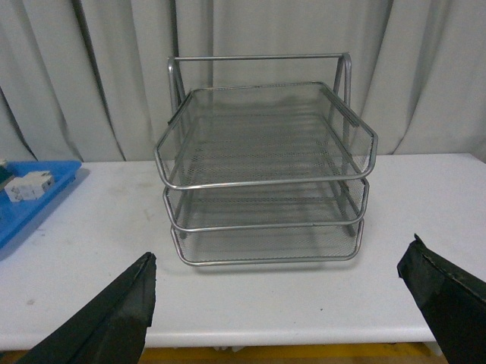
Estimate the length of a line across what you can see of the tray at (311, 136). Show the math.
Physical span ≈ 25.6 cm
Opposite edges: (159, 141), (370, 128)
Span in pixels = √((370 - 159)² + (141 - 128)²) = 211 px
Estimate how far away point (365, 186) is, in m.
0.364
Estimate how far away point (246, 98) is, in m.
0.659
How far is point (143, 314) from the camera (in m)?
0.087
